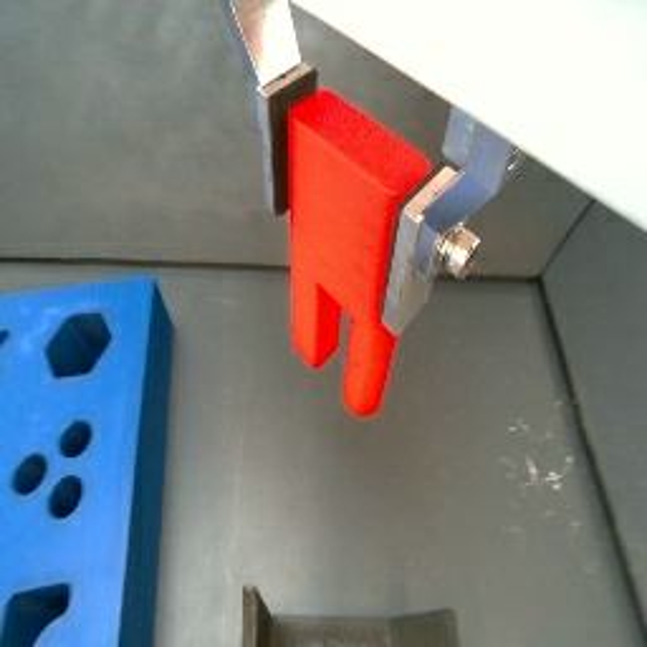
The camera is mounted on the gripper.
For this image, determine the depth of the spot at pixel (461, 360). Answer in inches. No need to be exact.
13 inches.
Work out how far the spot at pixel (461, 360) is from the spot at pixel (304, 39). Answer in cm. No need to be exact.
23 centimetres.
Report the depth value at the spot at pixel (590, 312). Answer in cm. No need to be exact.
30 centimetres.
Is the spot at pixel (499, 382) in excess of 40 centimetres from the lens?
No.
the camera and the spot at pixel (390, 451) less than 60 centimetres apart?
Yes.
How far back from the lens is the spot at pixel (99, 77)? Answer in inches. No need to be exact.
13 inches.
